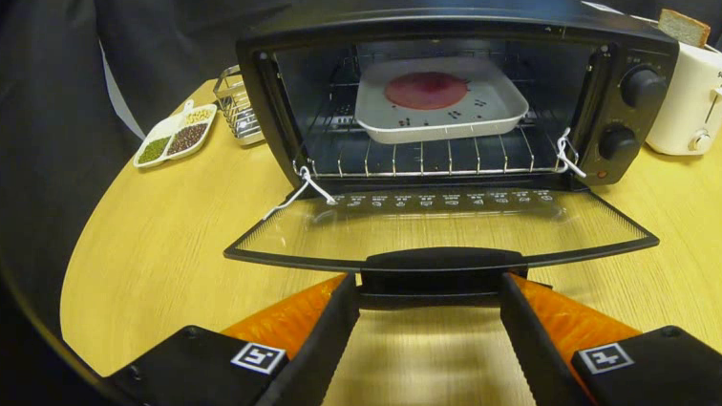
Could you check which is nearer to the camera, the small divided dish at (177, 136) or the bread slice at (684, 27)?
It's the bread slice.

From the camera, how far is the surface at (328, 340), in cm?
Looks like 11.0cm.

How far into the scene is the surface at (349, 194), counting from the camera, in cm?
29.5cm.

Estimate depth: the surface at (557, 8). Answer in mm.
The depth is 156mm.

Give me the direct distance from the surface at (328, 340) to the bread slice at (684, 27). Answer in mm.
About 532mm, straight-line.

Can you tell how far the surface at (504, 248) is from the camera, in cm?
Somewhere near 24.1cm.

